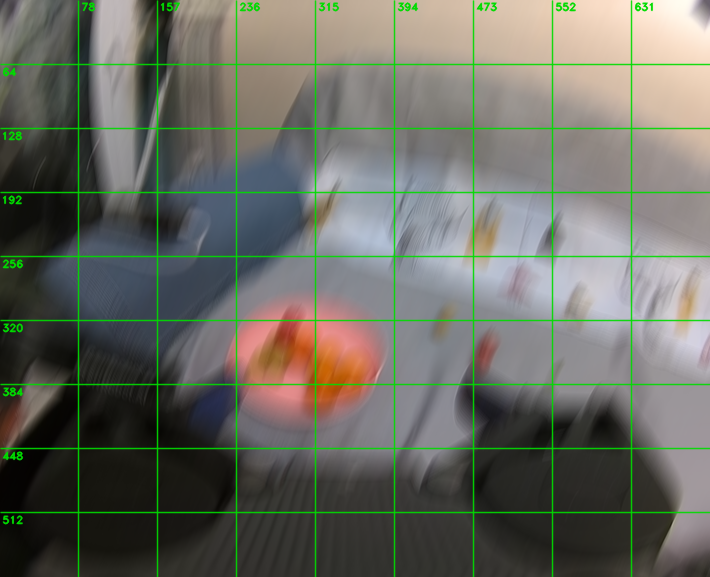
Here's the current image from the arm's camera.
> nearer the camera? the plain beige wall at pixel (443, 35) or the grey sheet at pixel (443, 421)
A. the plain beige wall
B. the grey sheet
B. the grey sheet
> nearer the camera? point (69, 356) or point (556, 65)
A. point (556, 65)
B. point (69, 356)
B. point (69, 356)
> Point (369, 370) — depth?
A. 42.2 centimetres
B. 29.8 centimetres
A. 42.2 centimetres
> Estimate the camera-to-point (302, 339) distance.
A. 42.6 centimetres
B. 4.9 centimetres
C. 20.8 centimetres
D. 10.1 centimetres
A. 42.6 centimetres
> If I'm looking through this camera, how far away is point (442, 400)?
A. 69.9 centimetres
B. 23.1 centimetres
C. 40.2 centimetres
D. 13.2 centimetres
C. 40.2 centimetres
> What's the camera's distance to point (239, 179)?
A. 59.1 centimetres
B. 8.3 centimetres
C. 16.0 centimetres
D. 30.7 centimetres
A. 59.1 centimetres
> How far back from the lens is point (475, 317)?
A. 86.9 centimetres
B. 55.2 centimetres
B. 55.2 centimetres
